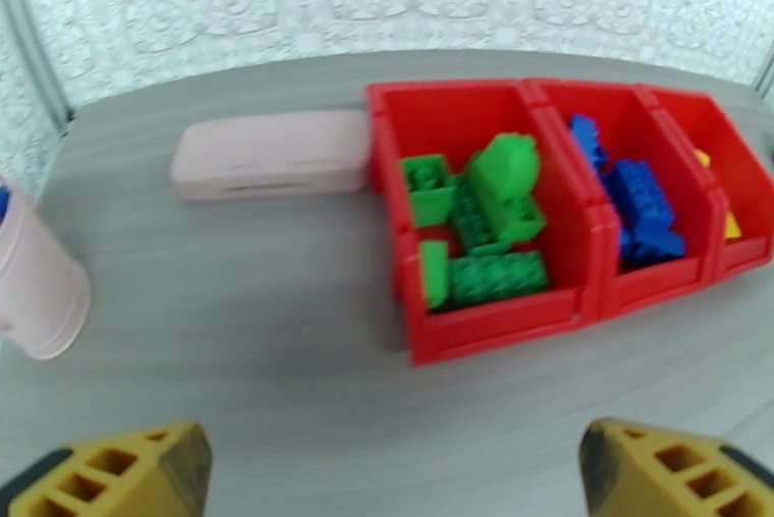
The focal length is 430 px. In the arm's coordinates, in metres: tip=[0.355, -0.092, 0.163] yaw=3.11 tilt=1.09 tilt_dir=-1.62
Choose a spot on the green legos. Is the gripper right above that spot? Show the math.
Green legos: at (479, 225)
Where the gripper would land: (377, 486)
Offset right in the image ≈ 0.065 m
Offset up in the image ≈ 0.162 m
Image right, in the arm's axes = (cos(yaw), sin(yaw)) = (cos(3.11), sin(3.11)) = (-1.000, 0.032)
Image up, in the arm's axes = (-sin(yaw), cos(yaw)) = (-0.032, -1.000)
Move = offset right · image right + offset up · image up = 0.065 · (-1.000, 0.032) + 0.162 · (-0.032, -1.000) = (-0.070, -0.160) m
New position = tip + move = (0.355, -0.092) + (-0.070, -0.160) = (0.285, -0.252) m
Length of the move = √((-0.070)² + (-0.160)²) = 0.175 m
Lined up (within 0.02 m)? 0.175 ≥ 0.02, so no
